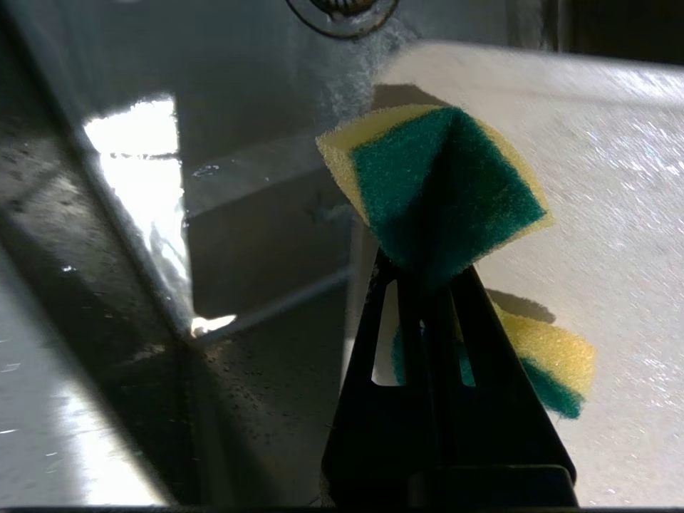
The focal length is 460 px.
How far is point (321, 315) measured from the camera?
0.42 metres

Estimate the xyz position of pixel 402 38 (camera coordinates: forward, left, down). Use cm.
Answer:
(44.3, -5.9, -21.0)

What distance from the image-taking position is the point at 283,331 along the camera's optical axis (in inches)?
16.29

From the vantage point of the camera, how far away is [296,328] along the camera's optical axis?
415 mm

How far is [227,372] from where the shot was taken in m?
0.38

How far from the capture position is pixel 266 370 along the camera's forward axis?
0.38 metres

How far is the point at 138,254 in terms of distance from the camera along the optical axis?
382 mm

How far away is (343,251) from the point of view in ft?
1.49

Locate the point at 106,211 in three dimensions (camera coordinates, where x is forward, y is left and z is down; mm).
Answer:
(370, 180, -34)

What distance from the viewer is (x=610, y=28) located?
0.45 metres
